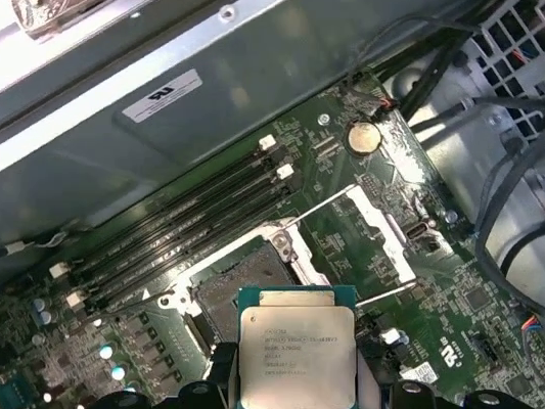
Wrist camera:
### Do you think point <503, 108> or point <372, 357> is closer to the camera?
point <372, 357>

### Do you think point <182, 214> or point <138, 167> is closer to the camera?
point <138, 167>

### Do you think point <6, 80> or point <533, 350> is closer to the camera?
point <533, 350>

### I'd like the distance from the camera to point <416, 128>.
0.271 metres

